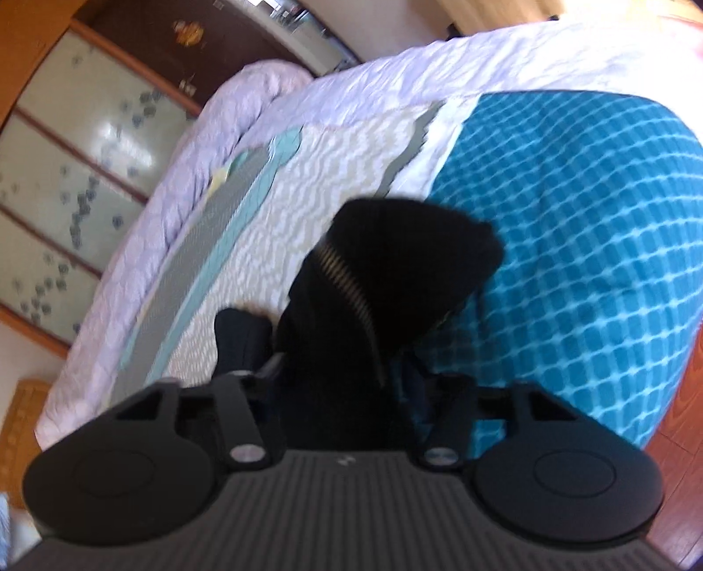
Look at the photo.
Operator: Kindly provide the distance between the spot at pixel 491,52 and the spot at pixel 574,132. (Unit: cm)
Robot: ~17.8 centimeters
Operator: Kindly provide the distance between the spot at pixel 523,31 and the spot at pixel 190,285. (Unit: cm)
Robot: ~70.1 centimeters
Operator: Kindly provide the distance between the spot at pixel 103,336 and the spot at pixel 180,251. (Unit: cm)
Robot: ~59.0 centimeters
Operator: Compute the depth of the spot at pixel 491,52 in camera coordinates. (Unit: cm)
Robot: ~24.9 centimeters
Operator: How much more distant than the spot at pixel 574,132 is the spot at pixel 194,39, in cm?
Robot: ~167.2 centimeters
